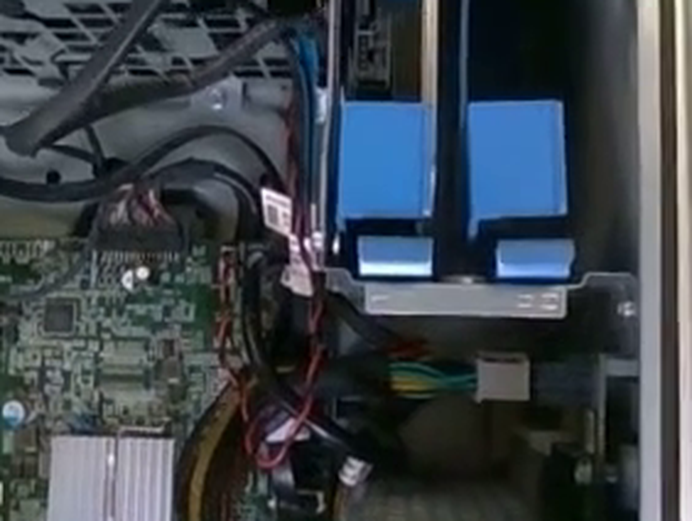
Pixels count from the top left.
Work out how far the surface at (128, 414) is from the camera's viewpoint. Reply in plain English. The surface at (128, 414) is at a depth of 35.0cm.
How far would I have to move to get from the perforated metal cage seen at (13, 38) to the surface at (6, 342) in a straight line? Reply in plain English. The distance separating the perforated metal cage seen at (13, 38) and the surface at (6, 342) is roughly 10.9cm.
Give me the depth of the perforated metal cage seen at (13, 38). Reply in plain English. The z-distance from the camera to the perforated metal cage seen at (13, 38) is 32.7cm.
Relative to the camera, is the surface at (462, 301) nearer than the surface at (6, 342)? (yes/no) yes
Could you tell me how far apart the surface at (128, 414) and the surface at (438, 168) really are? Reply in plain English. As the crow flies, the surface at (128, 414) to the surface at (438, 168) is 17.6cm.
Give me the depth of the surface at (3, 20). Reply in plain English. From where the picture was taken, the surface at (3, 20) is about 31.2cm away.
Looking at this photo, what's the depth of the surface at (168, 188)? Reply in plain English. The surface at (168, 188) appears at a camera distance of 36.1cm.
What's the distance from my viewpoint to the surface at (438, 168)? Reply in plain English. The surface at (438, 168) appears at a camera distance of 22.7cm.
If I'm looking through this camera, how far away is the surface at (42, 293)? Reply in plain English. The camera is separated from the surface at (42, 293) by 35.0cm.
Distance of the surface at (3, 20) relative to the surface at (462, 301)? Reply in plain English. The distance from the surface at (462, 301) to the surface at (3, 20) is 18.7cm.
